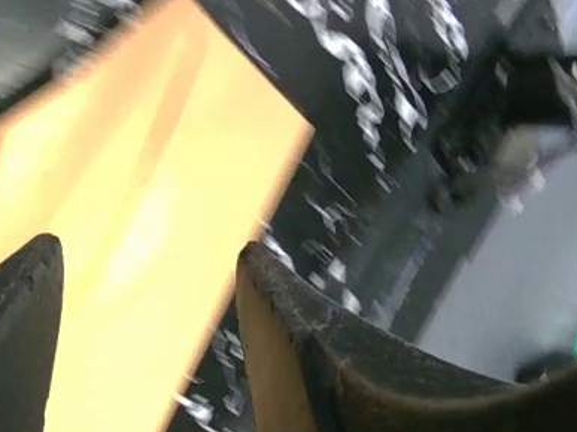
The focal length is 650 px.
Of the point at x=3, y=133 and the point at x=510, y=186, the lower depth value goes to the point at x=3, y=133.
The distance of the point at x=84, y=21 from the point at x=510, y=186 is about 42.4 centimeters.
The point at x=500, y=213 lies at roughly 58.8 centimeters from the camera.
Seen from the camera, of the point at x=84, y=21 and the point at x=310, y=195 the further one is the point at x=310, y=195.
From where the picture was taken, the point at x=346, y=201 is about 42.4 centimeters away.
